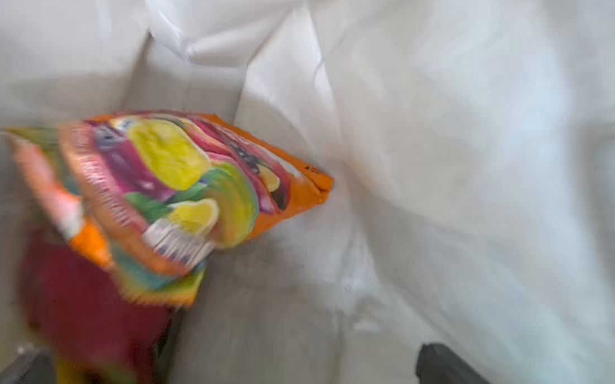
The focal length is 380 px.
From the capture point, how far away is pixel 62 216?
0.463ft

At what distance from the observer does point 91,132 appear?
0.159 metres

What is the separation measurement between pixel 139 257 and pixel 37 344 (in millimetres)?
94

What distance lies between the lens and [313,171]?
9.28 inches

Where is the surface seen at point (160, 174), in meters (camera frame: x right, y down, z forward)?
(-0.067, -0.007, 0.160)

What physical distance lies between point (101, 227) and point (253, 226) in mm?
69

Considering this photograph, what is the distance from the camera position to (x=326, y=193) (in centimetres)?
24.2

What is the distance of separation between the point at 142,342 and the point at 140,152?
101mm

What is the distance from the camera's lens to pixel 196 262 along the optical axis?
0.475 feet

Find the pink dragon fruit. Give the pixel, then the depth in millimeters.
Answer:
(90, 308), 174 millimeters

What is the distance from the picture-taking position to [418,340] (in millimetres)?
213

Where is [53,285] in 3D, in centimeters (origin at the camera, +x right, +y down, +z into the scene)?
(-12.6, 4.4, 16.9)

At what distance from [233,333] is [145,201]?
0.117 meters

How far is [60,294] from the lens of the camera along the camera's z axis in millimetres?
170

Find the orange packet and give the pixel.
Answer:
(183, 193)

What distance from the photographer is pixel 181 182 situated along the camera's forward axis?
0.162 meters
